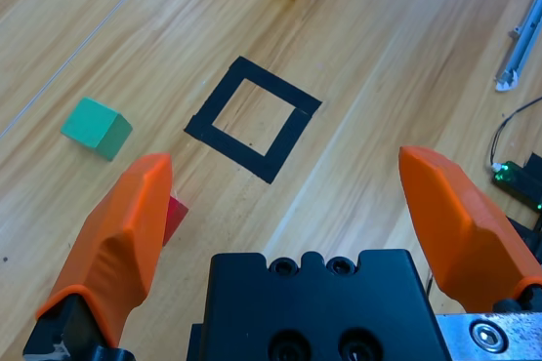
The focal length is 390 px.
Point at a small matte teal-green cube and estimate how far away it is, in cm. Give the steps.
Location: (95, 125)
Opposite edges: (72, 112), (124, 142)
Span in the image = √((124 − 72)² + (142 − 112)²) = 60 px
True span ≈ 5.4 cm
Depth = focal length × true span / span in the image = 390 × 5.4 / 60 = 35.1 cm
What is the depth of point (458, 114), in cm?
39.1
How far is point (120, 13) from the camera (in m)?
0.433
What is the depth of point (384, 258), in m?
0.079
